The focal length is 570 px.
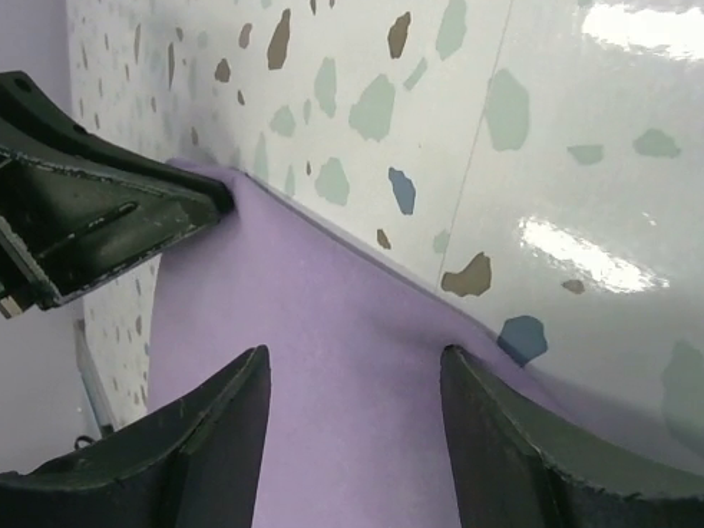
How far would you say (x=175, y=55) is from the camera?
321 mm

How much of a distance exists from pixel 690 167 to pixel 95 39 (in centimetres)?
50.9

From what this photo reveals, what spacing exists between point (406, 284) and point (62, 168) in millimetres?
158

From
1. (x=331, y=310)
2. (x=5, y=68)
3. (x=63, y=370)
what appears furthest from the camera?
(x=63, y=370)

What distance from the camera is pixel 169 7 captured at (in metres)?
0.32

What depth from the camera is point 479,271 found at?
144mm

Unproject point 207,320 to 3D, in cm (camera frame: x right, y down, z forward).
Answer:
(-7.1, 2.8, 27.8)

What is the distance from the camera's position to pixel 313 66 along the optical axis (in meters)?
0.20

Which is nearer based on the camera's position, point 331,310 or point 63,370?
point 331,310

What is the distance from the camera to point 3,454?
0.81m

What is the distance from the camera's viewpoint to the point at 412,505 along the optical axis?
0.530ft

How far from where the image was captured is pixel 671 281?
10.3 cm

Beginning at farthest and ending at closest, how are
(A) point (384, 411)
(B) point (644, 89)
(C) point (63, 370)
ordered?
(C) point (63, 370) > (A) point (384, 411) > (B) point (644, 89)

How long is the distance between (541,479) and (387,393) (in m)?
0.10

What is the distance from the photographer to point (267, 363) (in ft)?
0.47

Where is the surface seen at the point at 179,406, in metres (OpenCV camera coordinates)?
(-0.031, 0.026, 0.100)

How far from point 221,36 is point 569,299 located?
211 mm

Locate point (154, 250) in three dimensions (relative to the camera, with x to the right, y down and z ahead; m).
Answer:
(-0.088, -0.006, 0.252)

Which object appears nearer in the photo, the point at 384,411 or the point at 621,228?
the point at 621,228

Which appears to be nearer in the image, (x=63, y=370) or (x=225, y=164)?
(x=225, y=164)

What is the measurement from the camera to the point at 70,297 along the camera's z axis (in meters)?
0.25

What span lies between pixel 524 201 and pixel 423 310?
0.04m
